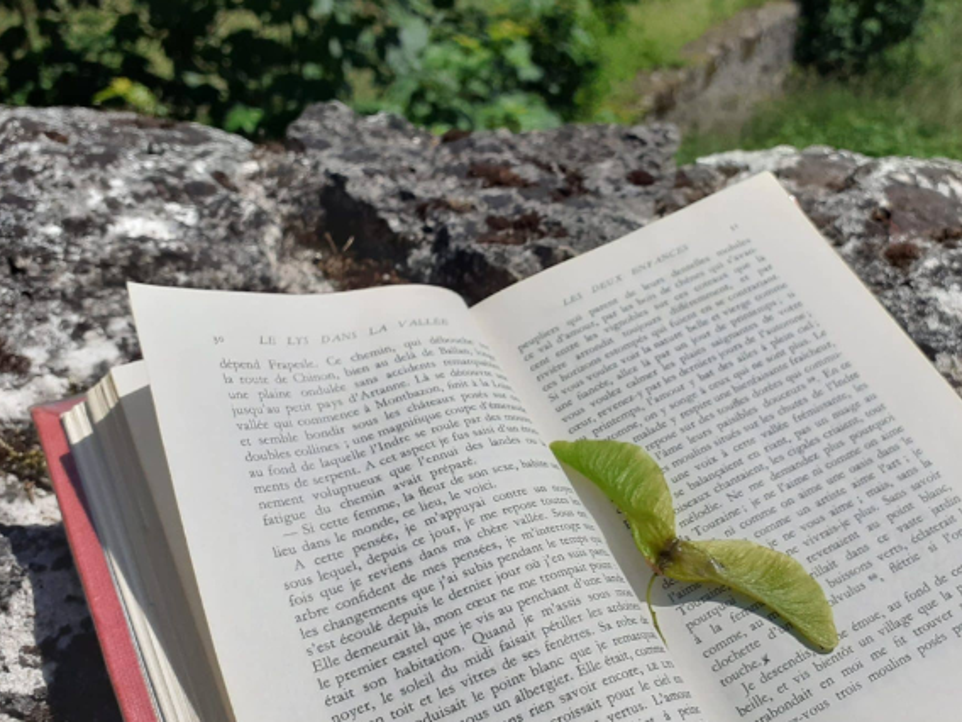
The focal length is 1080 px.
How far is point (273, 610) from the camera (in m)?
0.20
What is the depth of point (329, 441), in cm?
22.2
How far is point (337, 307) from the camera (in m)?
0.25
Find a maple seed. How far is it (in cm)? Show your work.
Pixel: (698, 555)
Edge pixels: (552, 443), (837, 639)
Size in the image = sqrt((837 - 552)^2 + (639 - 443)^2) = 346 px
Physical size: about 7.0 cm
Depth = focal length * physical size / size in the image = 1080 * 7.0 / 346 = 21.8 cm
